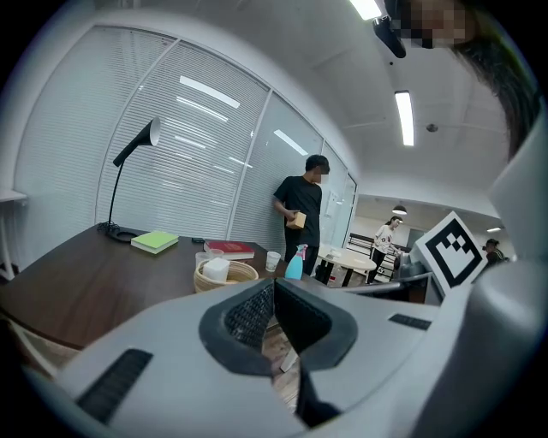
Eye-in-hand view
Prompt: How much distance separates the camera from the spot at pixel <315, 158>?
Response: 112.2 centimetres

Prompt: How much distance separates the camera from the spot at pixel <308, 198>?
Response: 118.0 centimetres

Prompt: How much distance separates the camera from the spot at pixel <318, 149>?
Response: 175.4 centimetres

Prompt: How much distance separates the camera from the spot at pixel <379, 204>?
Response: 362.3 centimetres

